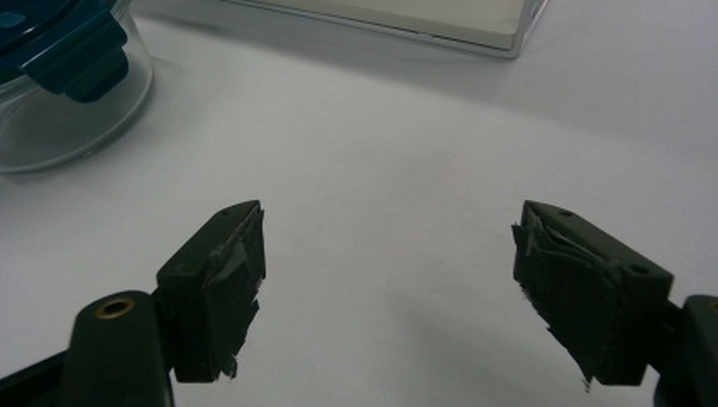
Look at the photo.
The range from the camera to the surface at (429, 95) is 216 mm.
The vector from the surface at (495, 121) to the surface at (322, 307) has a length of 133 mm.
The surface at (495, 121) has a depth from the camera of 199 mm.
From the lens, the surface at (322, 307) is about 153 mm away.
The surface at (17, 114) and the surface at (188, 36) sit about 128 mm from each other.
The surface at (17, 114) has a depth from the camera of 250 mm.
